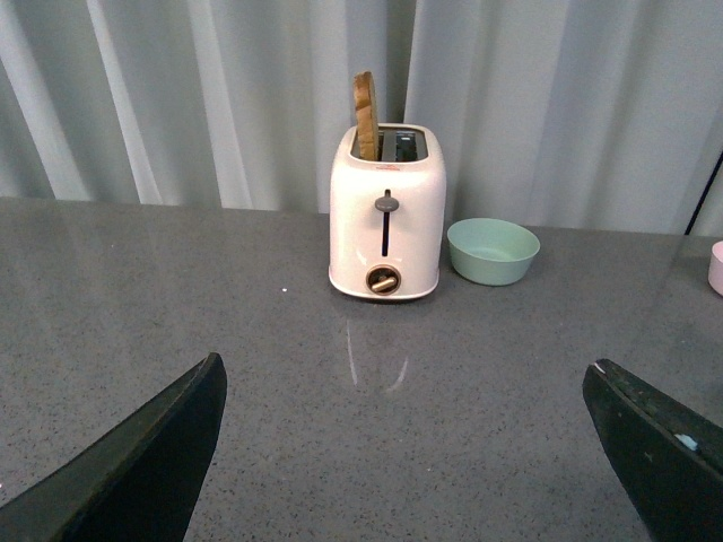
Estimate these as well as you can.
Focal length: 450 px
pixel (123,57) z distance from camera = 64.4 cm
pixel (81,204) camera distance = 81.3 cm
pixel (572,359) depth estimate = 46.6 cm
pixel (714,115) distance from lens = 62.3 cm
